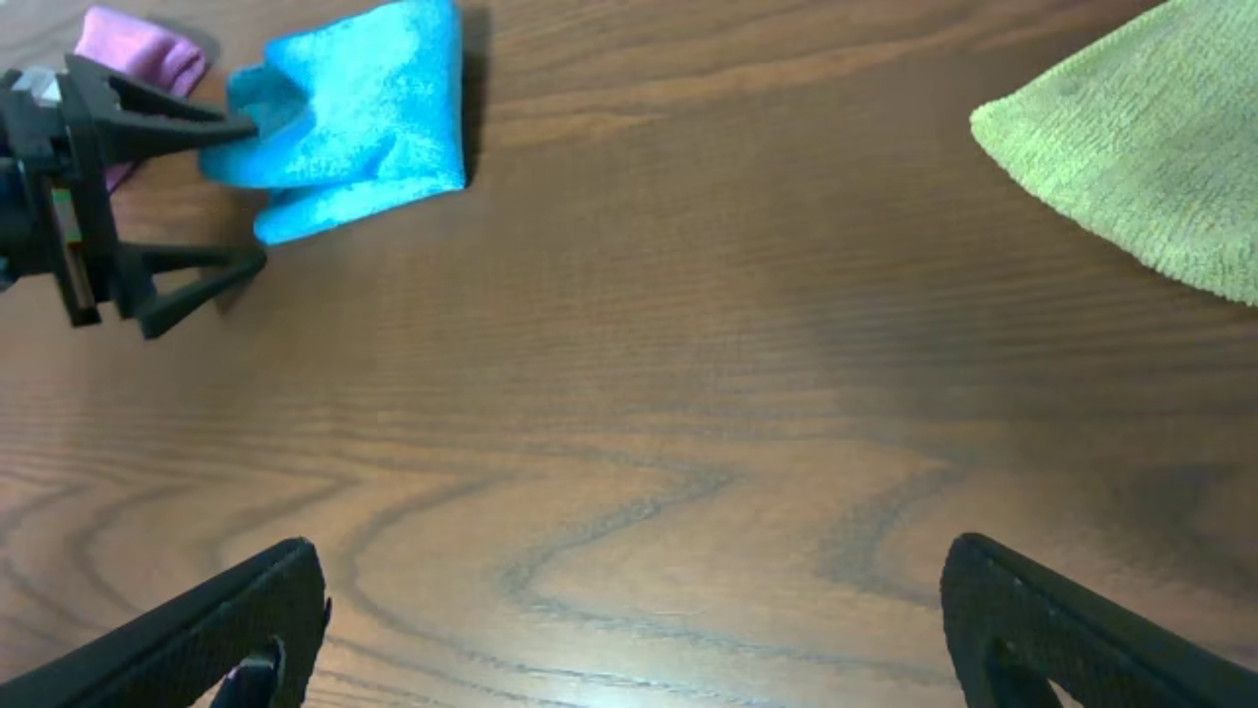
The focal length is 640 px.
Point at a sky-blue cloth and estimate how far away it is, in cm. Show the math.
Position in the image: (346, 97)
Endpoints: (200, 165), (459, 85)
Apparent size = √((459 - 200)² + (165 - 85)²) = 271 px
Physical size ≈ 15.3 cm
Distance from the camera = focal length × physical size / apparent size = 640 × 15.3 / 271 = 36.1 cm
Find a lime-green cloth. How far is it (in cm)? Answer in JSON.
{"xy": [1121, 138], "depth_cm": 22.2}
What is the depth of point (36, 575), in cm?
39.5
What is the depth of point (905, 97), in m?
0.279
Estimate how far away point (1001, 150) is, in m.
0.248
